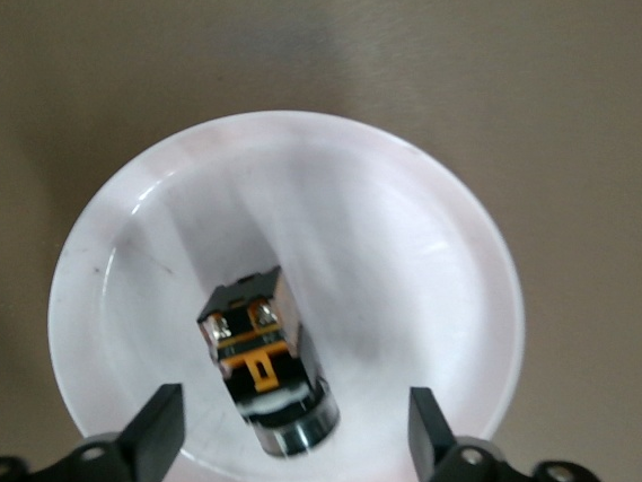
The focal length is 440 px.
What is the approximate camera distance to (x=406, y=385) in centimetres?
19.4

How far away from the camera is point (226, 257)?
178 mm

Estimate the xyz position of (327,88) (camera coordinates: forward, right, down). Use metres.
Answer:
(0.167, 0.003, -0.058)

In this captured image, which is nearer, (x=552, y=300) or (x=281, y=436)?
(x=281, y=436)

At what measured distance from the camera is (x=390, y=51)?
164 mm

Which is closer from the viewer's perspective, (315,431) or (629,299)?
(315,431)

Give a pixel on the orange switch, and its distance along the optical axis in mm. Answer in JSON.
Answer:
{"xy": [261, 360], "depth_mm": 154}

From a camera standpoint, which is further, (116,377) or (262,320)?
(116,377)

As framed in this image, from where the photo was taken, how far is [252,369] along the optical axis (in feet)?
0.508

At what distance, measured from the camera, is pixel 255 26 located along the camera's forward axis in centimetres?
16.1

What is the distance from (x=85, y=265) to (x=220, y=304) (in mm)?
57

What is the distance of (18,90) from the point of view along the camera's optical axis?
0.540 feet

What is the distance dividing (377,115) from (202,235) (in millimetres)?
84

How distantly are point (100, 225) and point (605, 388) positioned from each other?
236 millimetres

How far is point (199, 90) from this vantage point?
16.6 cm

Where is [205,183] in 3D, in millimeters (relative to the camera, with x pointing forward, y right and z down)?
(168, -44, -22)

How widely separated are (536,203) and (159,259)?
0.515 feet

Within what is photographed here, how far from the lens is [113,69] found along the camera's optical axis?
16.3 centimetres
